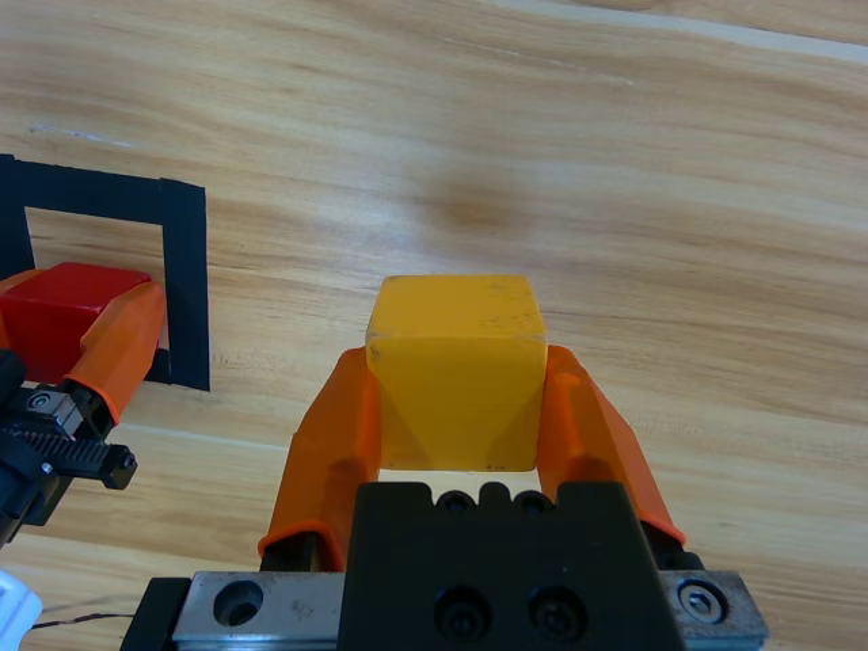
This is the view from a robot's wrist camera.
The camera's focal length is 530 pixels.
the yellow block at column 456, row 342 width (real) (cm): 4.0
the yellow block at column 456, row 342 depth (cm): 12.1
